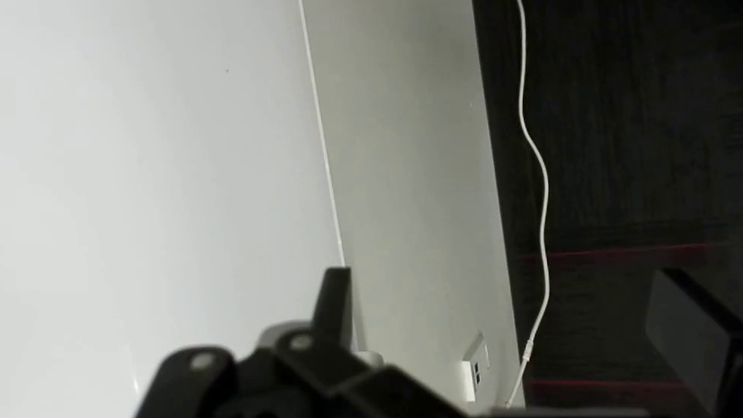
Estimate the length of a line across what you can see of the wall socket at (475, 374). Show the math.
True size: about 11.1 cm
Endpoints: (475, 337), (475, 401)
Apparent size = 401 - 337 = 64 px
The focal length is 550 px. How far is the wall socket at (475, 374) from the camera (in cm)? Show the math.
Distance from the camera = focal length * true size / apparent size = 550 * 11.1 / 64 = 95.4 cm
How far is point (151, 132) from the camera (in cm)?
34.0
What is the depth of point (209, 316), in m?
0.375
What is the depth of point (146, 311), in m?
0.327
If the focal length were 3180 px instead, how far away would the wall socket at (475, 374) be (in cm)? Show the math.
Distance from the camera = focal length * true size / apparent size = 3180 * 11.1 / 64 = 551.5 cm
